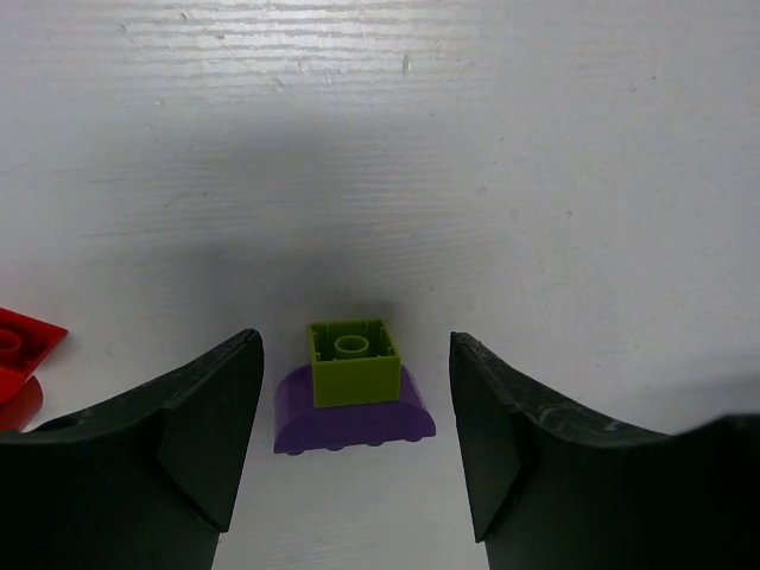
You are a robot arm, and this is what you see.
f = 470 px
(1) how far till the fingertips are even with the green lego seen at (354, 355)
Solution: The green lego seen at (354, 355): 0.007 m.
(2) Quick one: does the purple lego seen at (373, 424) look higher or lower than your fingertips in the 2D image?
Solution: In the 2D image, the purple lego seen at (373, 424) appears lower than the fingertips.
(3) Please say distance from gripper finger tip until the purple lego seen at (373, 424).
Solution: Estimated at 0.044 m.
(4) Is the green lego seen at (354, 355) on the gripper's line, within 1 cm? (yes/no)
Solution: no
